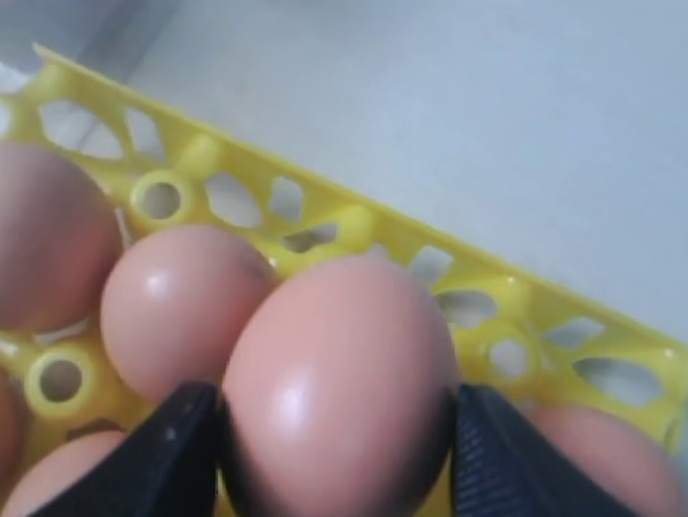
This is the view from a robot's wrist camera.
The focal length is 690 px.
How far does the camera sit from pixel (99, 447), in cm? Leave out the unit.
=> 14.6
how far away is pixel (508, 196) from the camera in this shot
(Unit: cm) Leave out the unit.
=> 23.1
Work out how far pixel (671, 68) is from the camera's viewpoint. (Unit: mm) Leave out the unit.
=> 244
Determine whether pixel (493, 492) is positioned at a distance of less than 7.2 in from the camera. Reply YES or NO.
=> YES
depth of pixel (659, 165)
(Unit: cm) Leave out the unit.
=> 23.7
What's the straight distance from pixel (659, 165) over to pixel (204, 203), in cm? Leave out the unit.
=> 15.5
